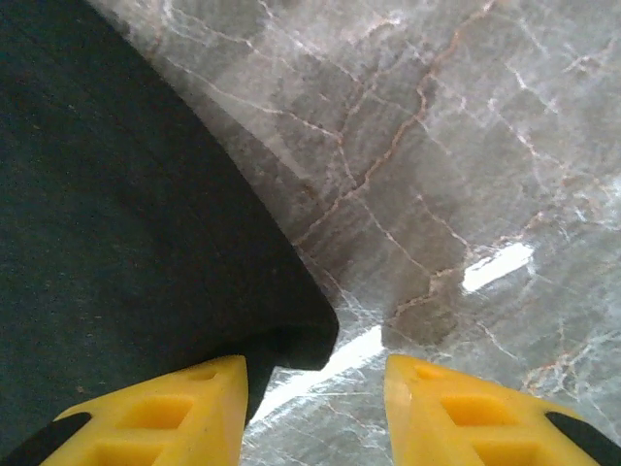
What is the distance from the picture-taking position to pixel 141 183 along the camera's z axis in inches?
3.61

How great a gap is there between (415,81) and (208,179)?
0.052 m

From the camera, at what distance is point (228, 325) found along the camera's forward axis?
0.328 ft

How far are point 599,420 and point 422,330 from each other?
0.179ft

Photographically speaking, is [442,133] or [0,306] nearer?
[442,133]

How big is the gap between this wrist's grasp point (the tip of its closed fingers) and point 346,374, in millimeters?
17

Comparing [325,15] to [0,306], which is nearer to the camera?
[325,15]

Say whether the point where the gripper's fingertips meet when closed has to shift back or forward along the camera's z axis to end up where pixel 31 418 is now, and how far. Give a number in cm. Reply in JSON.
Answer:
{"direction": "forward", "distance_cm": 2.3}

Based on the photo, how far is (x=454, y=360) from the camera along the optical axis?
0.101 m

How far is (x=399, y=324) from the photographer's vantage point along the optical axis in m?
0.099

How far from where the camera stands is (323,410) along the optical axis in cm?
11.2

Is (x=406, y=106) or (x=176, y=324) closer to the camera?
(x=406, y=106)

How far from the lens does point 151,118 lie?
0.286ft

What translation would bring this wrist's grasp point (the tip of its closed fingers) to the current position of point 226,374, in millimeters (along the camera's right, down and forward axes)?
(-19, -5, -14)

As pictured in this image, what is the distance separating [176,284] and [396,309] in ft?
0.190

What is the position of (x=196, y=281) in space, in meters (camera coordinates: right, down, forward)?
(-0.031, 0.013, 0.098)

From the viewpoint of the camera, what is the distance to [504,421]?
0.065m

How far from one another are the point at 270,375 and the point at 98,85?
8.6cm

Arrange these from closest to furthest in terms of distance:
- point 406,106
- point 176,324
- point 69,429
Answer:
point 69,429 < point 406,106 < point 176,324

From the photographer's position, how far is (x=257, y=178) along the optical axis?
9.1 centimetres

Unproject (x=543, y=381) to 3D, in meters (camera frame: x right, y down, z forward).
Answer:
(0.061, 0.040, 0.100)

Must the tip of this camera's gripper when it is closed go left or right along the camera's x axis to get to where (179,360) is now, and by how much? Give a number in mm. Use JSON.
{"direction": "left", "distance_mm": 38}

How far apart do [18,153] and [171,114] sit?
41 mm

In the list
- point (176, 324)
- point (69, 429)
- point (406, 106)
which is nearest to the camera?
point (69, 429)

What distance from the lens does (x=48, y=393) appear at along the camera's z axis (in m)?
0.114

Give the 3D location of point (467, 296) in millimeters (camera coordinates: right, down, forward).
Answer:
(38, 17, 95)

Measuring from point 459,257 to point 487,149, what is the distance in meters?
0.026
